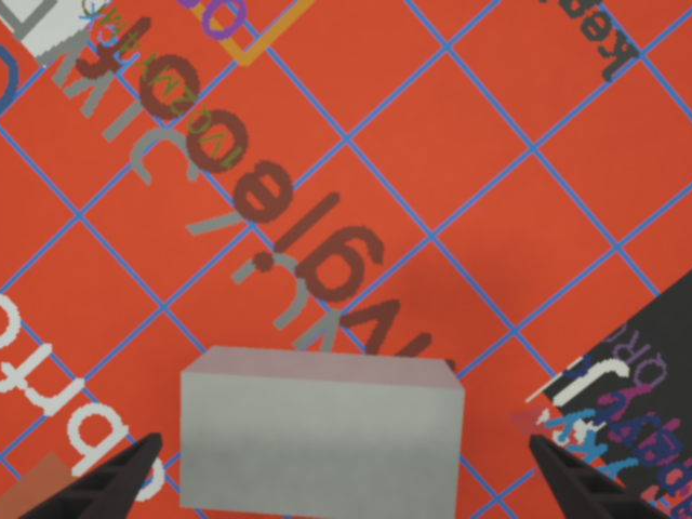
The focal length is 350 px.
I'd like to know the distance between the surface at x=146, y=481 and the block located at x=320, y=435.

7.4 centimetres

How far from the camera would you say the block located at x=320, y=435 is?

9.6 centimetres

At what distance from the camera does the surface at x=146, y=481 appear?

12.2 centimetres

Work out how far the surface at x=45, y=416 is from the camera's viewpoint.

12.1 centimetres

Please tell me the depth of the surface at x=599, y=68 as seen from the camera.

10.8 centimetres

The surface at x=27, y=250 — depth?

11.6 centimetres

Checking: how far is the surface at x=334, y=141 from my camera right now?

11.1 centimetres

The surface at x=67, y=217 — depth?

11.5 centimetres

